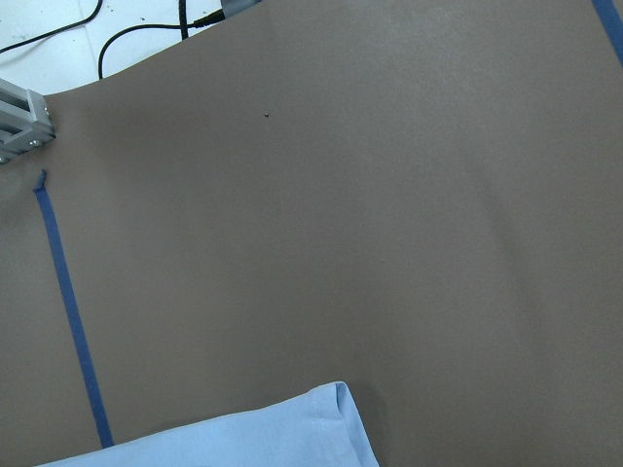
distance from camera to the spot at x=0, y=217: 35.2 centimeters
distance from camera to the spot at x=148, y=43: 44.4 centimeters
the spot at x=347, y=297 observed depth: 28.9 centimeters
